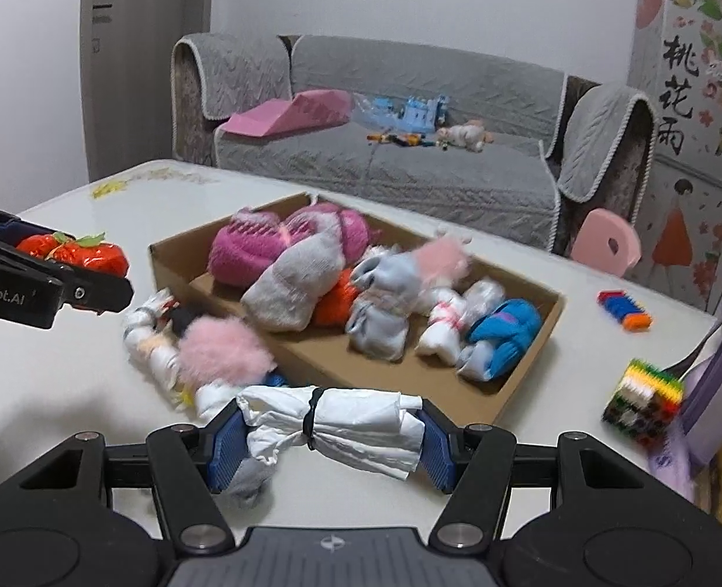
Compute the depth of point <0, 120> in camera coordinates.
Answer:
It's roughly 1032mm from the lens.
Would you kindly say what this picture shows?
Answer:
It shows a gripper holding a tied white bundle over a white table, where an open cardboard box holds colourful soft bundles, with a sofa in the background.
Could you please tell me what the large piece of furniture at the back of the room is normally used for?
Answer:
Sitting and relaxing
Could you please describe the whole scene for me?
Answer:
A gripper in the foreground holds a white bundle tied with a dark band, above a white table. On the table is an open cardboard box of rolled and bundled soft items, with more bundles beside it and some colourful blocks to the right. Behind the table is a sofa with a grey quilted cover, with a pink item and some toys on it.
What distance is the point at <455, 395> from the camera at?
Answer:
Looks like 313mm.
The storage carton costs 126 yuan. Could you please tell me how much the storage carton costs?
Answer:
126 yuan
